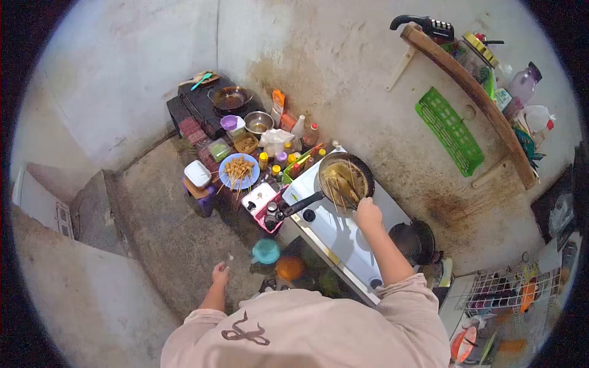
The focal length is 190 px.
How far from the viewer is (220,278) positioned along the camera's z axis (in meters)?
0.54

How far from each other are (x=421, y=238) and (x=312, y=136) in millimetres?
798

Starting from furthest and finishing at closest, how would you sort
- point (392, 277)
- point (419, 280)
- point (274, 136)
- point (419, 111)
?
point (274, 136), point (419, 111), point (392, 277), point (419, 280)

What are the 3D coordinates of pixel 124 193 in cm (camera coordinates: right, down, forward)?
(-167.3, 4.3, 122.5)

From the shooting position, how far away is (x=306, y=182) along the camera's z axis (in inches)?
30.98

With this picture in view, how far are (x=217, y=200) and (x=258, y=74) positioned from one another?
1010 millimetres

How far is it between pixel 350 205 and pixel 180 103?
58.49 inches

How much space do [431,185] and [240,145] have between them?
3.466 feet

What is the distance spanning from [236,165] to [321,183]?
0.52 metres

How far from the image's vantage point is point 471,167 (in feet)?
1.51

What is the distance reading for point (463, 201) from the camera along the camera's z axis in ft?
1.91

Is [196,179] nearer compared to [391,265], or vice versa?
[391,265]

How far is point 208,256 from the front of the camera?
1.23m

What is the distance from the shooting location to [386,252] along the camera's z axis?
42.0 centimetres

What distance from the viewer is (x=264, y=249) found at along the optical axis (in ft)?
3.61

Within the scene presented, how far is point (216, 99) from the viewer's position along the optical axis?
3.707 feet

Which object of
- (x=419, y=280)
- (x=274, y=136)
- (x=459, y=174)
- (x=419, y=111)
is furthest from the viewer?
(x=274, y=136)

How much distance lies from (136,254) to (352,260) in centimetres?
153.0

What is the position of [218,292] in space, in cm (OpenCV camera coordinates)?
(-24.8, 32.0, 48.3)

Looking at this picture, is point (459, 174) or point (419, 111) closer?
point (419, 111)

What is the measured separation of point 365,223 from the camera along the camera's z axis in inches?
18.99

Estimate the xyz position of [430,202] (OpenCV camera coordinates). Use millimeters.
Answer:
(632, 68, 746)
